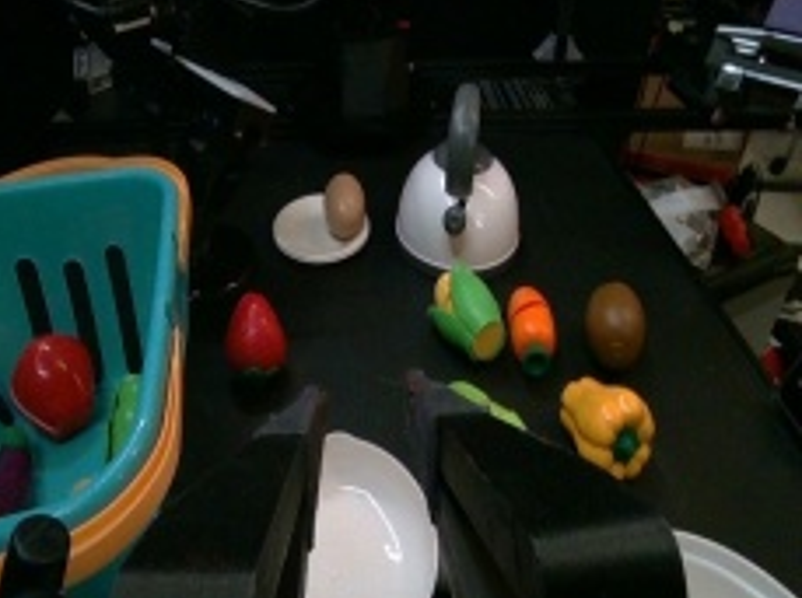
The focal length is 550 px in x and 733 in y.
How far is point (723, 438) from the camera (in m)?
0.396
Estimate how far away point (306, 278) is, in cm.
52.3
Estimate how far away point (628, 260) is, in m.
0.534
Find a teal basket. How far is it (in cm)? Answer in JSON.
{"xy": [92, 250], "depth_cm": 39.3}
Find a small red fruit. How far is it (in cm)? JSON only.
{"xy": [257, 337], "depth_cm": 40.8}
